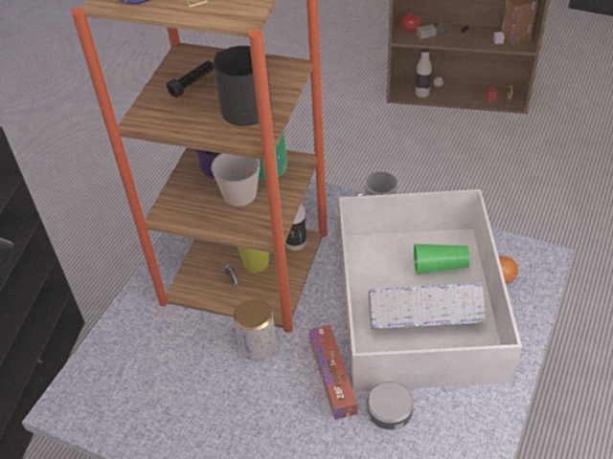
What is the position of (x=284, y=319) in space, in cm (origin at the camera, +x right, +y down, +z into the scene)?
(-4.2, 17.8, 157.1)

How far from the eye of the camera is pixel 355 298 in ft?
5.411

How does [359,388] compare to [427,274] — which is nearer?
[359,388]

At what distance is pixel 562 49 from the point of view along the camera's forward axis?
3585 millimetres

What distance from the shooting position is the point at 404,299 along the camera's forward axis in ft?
5.029

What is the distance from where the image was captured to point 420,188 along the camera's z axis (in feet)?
9.922

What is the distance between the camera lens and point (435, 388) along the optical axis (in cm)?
150.0

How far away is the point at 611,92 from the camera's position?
3362 millimetres

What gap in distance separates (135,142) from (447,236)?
73.98 inches

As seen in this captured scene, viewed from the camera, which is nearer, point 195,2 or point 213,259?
point 195,2

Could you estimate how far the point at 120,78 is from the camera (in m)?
3.591

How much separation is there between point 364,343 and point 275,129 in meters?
0.498

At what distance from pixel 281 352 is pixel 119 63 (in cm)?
246.7

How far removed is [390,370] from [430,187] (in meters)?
1.656

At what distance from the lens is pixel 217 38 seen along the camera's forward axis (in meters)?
3.771

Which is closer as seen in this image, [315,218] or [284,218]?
[284,218]

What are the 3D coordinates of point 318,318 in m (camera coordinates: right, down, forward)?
(0.024, 0.182, 1.623)

